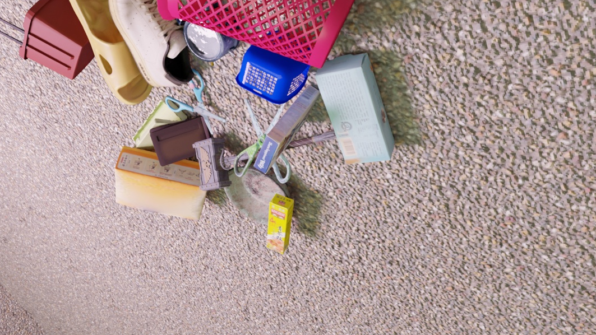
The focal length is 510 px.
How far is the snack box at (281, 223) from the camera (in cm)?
103.2
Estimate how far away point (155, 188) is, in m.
1.080
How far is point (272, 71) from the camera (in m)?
0.758
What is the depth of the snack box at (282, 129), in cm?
82.9
